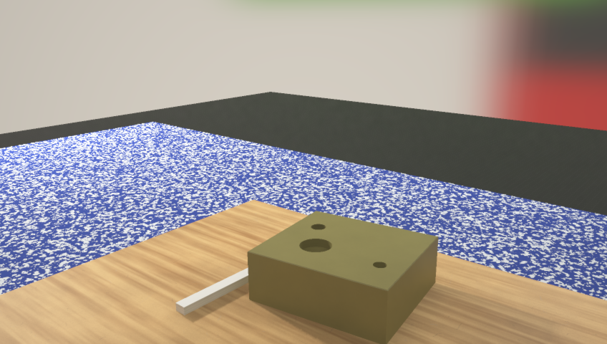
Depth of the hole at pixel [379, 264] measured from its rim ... 0.3 cm
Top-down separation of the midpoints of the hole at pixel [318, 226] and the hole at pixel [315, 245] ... 3.3 cm
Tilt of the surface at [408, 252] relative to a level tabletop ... 0 degrees
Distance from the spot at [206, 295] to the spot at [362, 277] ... 11.1 cm
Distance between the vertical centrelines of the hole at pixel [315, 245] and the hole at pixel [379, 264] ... 5.0 cm
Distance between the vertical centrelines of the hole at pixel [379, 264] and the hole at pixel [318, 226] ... 7.3 cm
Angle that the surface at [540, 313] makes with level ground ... 0 degrees
